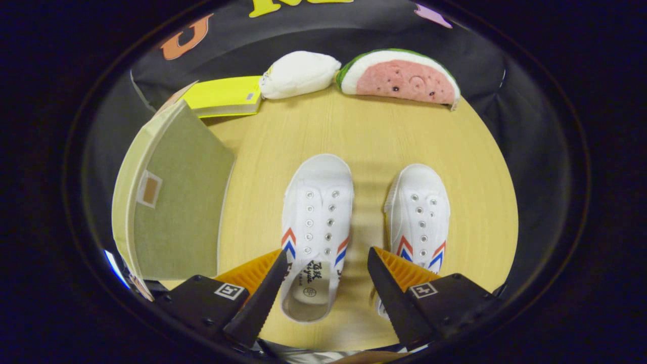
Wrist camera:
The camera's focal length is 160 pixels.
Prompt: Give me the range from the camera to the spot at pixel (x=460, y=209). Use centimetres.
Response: 19.8 cm

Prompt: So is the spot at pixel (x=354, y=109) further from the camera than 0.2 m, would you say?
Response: Yes

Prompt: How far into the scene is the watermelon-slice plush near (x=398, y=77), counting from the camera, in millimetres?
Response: 231 mm

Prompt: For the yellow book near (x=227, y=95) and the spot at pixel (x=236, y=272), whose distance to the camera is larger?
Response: The yellow book near (x=227, y=95)

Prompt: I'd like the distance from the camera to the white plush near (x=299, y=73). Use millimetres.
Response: 251 mm

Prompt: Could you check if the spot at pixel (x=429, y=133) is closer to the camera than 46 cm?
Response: Yes

